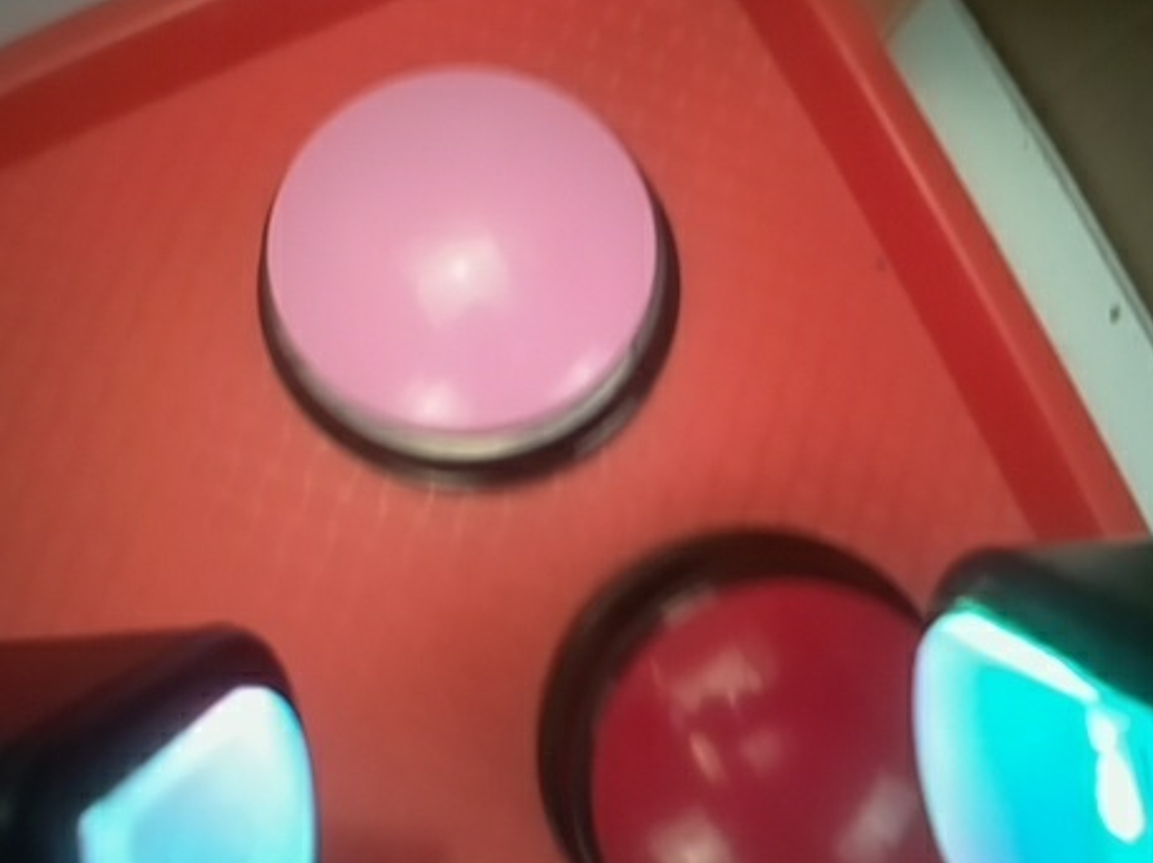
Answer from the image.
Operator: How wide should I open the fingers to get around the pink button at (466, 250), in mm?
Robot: Maybe 71 millimeters.
